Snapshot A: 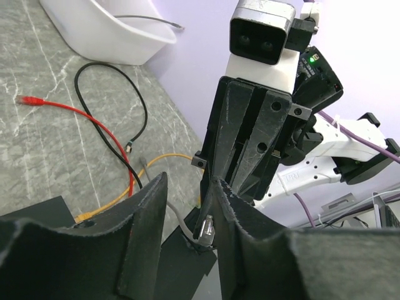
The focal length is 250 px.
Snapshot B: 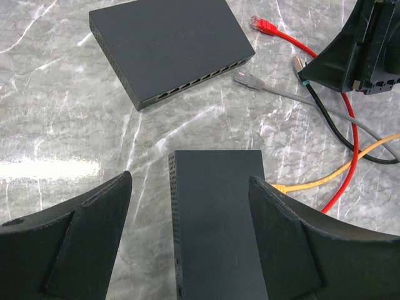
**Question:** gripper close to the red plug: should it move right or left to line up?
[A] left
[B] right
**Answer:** [B] right

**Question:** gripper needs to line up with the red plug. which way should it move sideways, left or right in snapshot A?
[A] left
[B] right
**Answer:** [A] left

